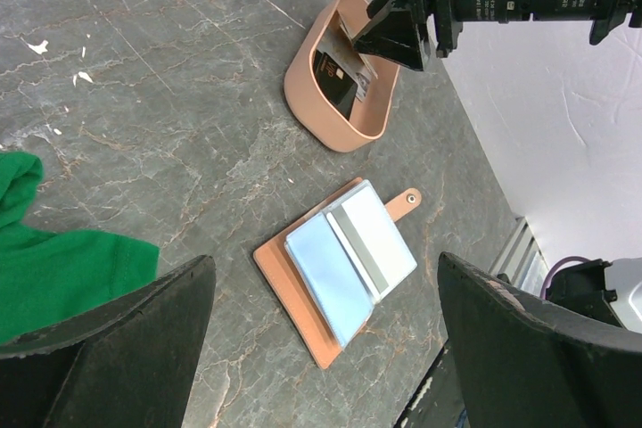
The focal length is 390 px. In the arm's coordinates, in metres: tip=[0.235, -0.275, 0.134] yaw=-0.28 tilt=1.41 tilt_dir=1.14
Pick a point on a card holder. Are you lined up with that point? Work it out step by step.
Card holder: pixel (275, 263)
Spot straight below the gripper: (187, 315)
Error right in the image ≈ 0.055 m
Error up in the image ≈ 0.045 m
Image right, in the arm's axes = (cos(yaw), sin(yaw)) = (cos(-0.28), sin(-0.28)) = (0.961, -0.276)
Image up, in the arm's axes = (-sin(yaw), cos(yaw)) = (0.276, 0.961)
Move = error right × image right + error up × image up = 0.055 × (0.961, -0.276) + 0.045 × (0.276, 0.961) = (0.065, 0.028) m
Target = tip + move = (0.235, -0.275) + (0.065, 0.028) = (0.300, -0.247) m
Length of the move = √(0.065² + 0.028²) = 0.071 m
Lined up (within 0.02 m)? 0.071 ≥ 0.02, so no
